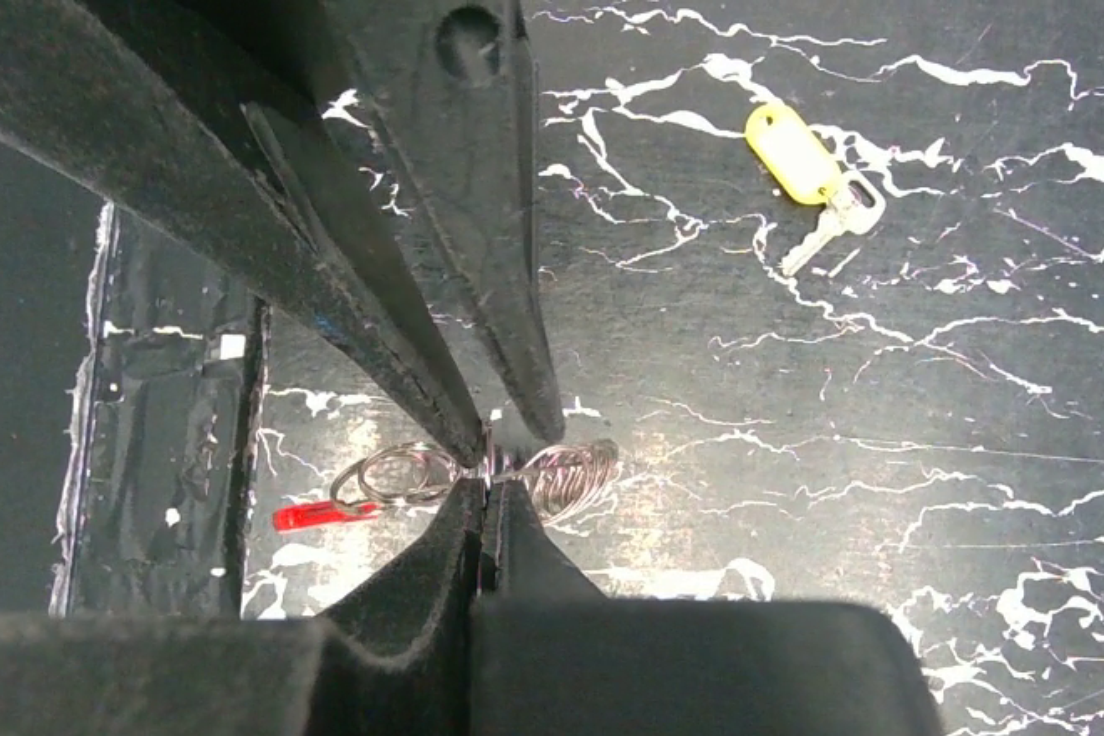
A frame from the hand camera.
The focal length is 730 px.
Judging from the image, the yellow tag near column 793, row 154 is about 4.8 cm long.
To grasp the yellow tag near column 793, row 154, the gripper must open about 2.3 cm.
